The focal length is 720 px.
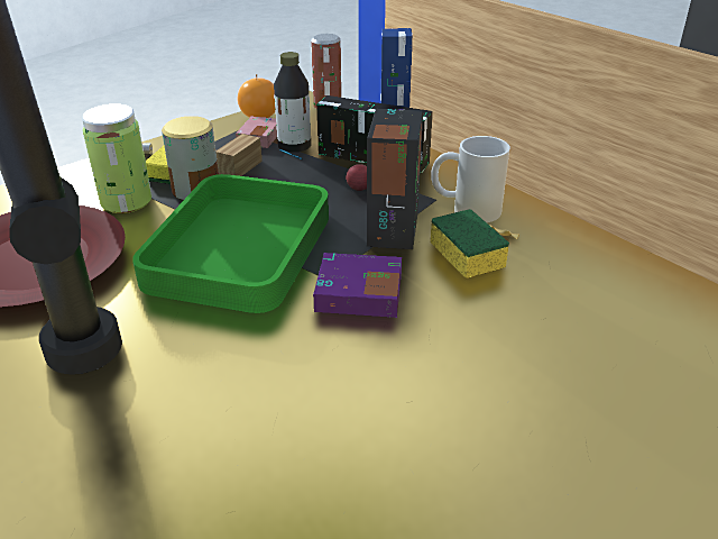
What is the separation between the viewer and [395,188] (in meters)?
0.93

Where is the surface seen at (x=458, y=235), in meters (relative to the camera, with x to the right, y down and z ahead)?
(0.127, -0.044, 0.936)

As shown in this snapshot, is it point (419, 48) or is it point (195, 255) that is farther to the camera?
point (419, 48)

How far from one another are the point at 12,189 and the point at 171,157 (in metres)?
0.40

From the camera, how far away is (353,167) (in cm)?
109.1

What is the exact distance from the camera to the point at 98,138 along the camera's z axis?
0.98 m

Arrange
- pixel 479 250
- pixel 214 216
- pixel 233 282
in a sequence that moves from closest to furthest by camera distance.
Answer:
pixel 233 282, pixel 479 250, pixel 214 216

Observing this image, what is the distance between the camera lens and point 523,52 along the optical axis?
1.27m

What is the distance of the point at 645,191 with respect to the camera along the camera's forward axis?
1.19 metres

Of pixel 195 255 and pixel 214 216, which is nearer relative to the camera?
pixel 195 255

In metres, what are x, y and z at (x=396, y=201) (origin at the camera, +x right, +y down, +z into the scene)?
(0.048, -0.087, 0.937)

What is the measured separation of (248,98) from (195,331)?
58.9cm

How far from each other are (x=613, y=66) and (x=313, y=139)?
1.630 feet

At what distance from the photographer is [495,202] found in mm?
1021

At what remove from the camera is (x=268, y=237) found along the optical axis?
998 mm

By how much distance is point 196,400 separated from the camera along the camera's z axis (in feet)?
2.46

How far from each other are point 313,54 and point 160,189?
0.39 m
